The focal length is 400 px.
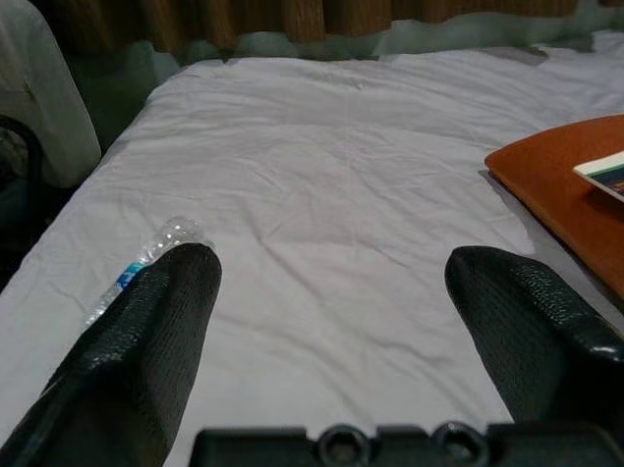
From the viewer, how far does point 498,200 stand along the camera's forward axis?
1.750 ft

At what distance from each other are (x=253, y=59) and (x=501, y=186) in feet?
2.150

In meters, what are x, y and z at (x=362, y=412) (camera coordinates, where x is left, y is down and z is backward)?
(-0.042, 0.149, -0.344)

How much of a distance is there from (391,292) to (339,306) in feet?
0.188

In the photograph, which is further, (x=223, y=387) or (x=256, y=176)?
(x=256, y=176)

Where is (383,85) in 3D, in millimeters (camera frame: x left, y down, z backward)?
(-145, -299, -833)

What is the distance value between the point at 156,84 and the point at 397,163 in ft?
2.453

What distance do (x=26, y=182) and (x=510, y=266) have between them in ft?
3.100

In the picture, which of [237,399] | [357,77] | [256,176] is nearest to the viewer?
[237,399]

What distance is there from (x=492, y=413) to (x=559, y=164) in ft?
0.939

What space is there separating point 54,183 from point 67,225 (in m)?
0.219

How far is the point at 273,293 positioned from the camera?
443mm

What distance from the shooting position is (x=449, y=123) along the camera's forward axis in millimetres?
705

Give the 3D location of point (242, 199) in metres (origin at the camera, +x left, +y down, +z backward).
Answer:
(0.098, -0.047, -0.579)

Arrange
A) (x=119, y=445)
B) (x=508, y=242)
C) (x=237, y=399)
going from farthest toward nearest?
(x=508, y=242)
(x=237, y=399)
(x=119, y=445)

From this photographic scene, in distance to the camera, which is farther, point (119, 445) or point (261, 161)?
point (261, 161)

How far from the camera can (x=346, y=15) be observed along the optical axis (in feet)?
2.864

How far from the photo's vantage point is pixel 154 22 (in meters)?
0.892

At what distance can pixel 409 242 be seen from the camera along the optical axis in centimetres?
48.8

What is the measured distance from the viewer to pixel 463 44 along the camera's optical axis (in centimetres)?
93.1

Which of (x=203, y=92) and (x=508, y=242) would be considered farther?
(x=203, y=92)

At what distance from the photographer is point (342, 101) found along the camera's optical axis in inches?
31.34

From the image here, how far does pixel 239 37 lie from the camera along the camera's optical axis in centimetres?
94.7
